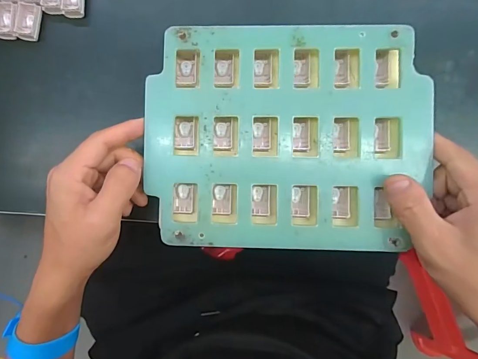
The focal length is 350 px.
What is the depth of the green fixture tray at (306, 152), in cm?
28.7
